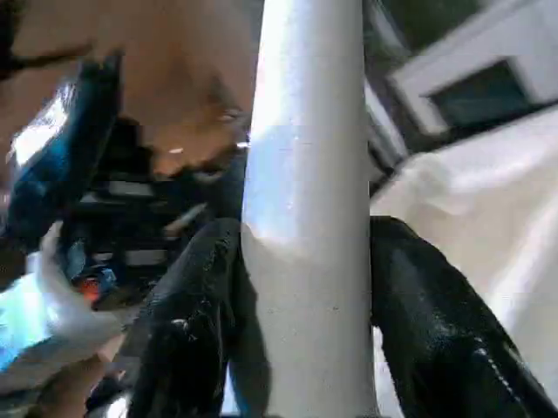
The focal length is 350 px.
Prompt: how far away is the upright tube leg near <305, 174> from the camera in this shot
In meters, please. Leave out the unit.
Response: 0.090

